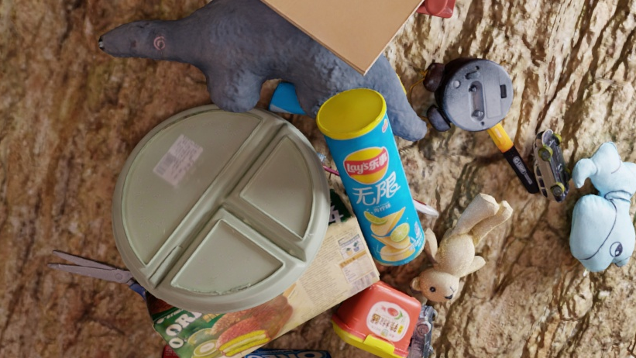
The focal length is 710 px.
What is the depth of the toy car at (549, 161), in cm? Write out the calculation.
Edges: (539, 132), (560, 202)
Real span: about 8.9 cm
Apparent span = sqrt((560 - 539)^2 + (202 - 132)^2) = 73 px
Distance = focal length * real span / apparent span = 710 * 8.9 / 73 = 86.6 cm
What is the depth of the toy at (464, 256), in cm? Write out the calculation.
Edges: (486, 194), (428, 301)
Real span: about 14.8 cm
Apparent span = sqrt((486 - 428)^2 + (301 - 194)^2) = 122 px
Distance = focal length * real span / apparent span = 710 * 14.8 / 122 = 86.1 cm
